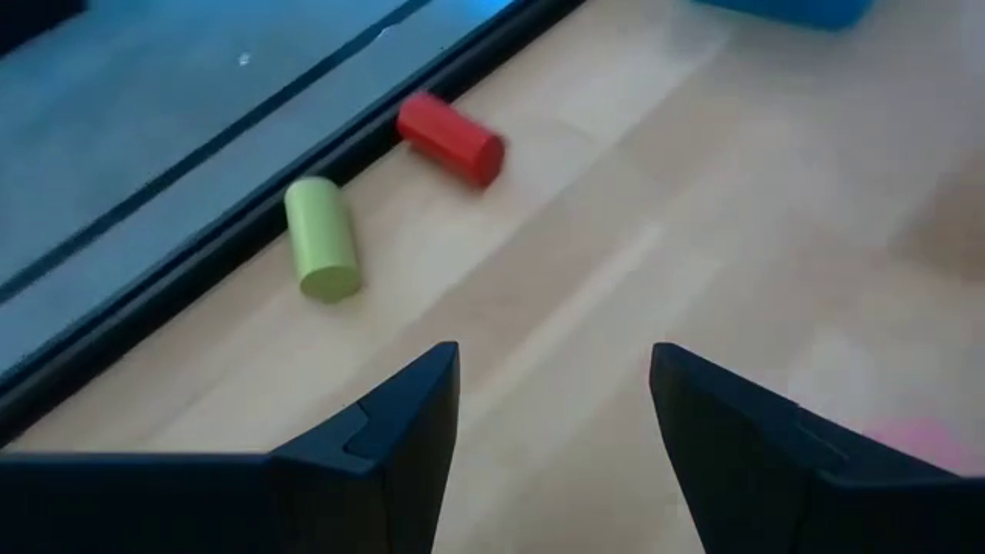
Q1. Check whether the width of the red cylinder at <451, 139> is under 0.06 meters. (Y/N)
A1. Y

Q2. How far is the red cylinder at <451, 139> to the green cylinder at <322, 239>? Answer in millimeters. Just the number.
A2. 86

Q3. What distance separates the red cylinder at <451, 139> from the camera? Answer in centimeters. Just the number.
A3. 26.9

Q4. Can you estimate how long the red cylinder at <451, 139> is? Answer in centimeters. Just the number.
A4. 6.7

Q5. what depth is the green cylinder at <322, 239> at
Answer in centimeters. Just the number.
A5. 24.6

